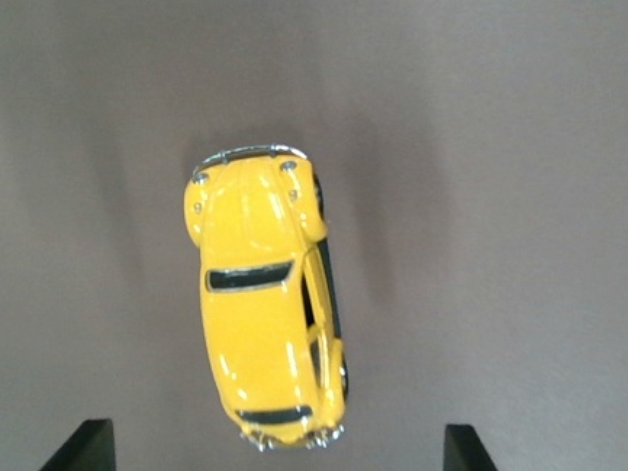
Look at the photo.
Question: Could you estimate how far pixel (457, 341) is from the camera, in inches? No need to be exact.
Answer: 8 inches.

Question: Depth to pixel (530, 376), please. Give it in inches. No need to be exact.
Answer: 8 inches.

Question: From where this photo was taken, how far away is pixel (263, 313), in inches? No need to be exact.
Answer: 7 inches.

